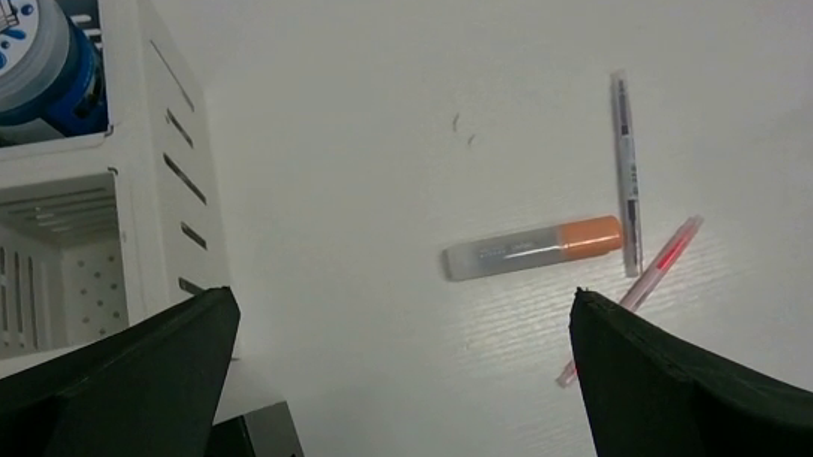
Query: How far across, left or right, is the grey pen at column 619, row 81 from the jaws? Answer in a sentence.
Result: Seen from the wrist camera, the grey pen is offset from the fingertips by 15.3 cm to the right.
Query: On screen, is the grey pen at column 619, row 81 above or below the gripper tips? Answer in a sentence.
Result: In the frame, the grey pen at column 619, row 81 is above the gripper tips.
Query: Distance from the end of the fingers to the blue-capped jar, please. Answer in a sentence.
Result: The blue-capped jar sits 19.3 cm from the gripper's fingertips.
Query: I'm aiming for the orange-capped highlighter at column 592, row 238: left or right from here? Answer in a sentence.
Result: The orange-capped highlighter is positioned to the gripper's right.
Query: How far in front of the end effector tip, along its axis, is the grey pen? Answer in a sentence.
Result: Only counting the approach direction, the grey pen is forward of the fingertip plane by 28.0 cm.
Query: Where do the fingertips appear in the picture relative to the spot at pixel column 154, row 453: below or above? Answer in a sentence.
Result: The fingertips appear above the spot at pixel column 154, row 453 in the picture.
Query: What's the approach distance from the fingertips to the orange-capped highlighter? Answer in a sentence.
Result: Depth-wise, along the approach, the orange-capped highlighter lies in front of the fingers by 16.3 cm.
